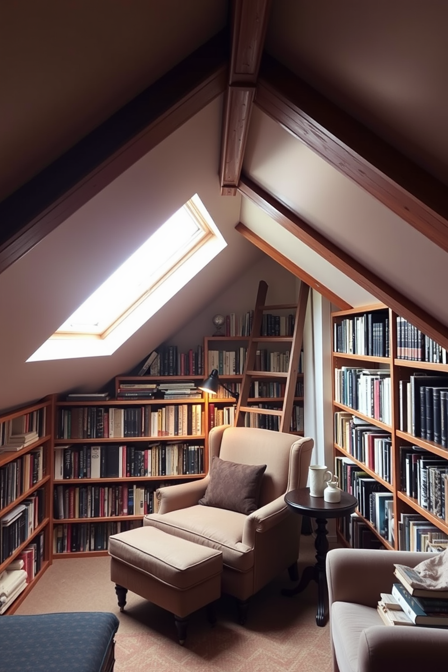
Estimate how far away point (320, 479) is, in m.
2.867
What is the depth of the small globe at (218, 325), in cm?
429.7
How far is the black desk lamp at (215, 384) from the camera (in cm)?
355.1
